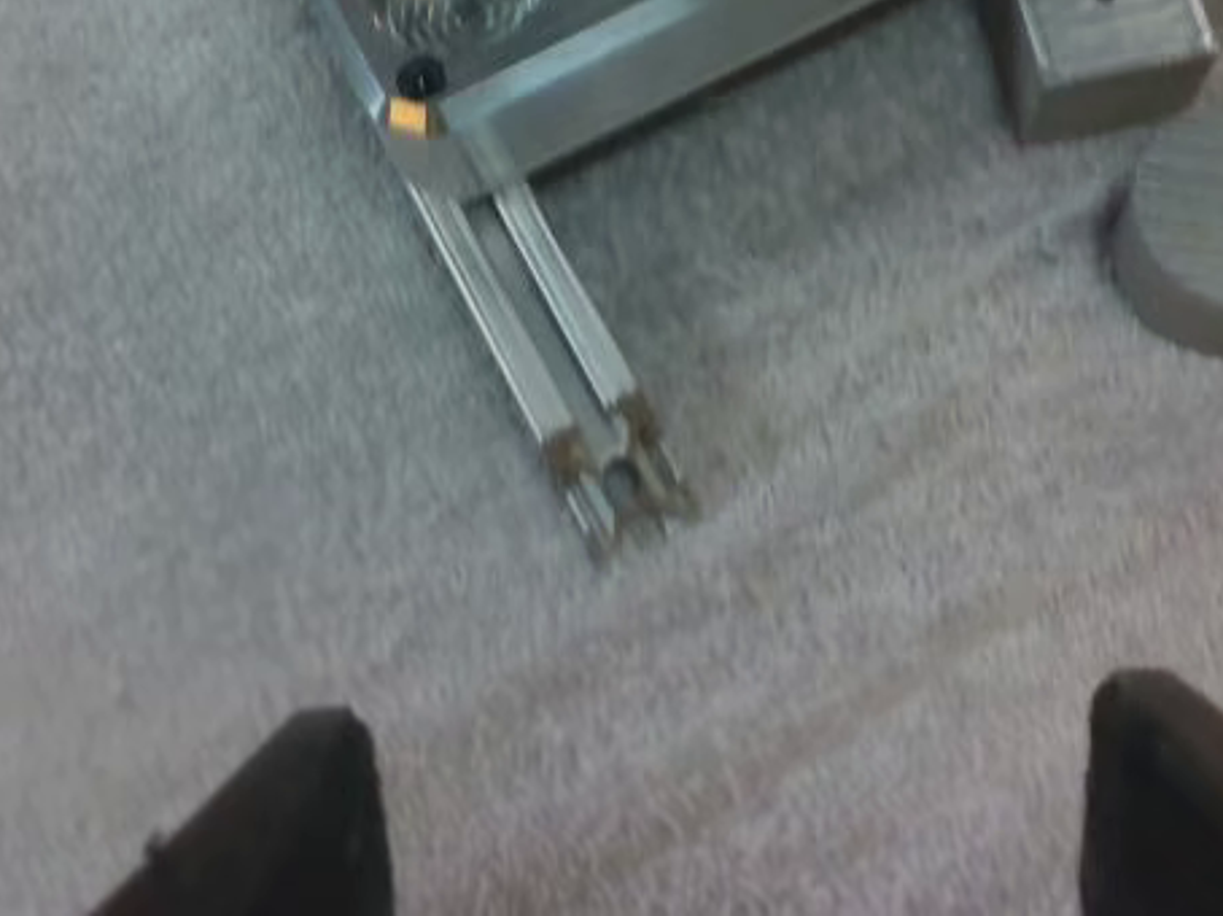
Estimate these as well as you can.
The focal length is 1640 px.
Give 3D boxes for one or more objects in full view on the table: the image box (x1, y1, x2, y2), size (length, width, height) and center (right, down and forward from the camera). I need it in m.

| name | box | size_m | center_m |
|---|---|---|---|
| metal rail | [409, 186, 700, 563] | [0.087, 0.025, 0.023] | [-0.013, -0.022, 0.362] |

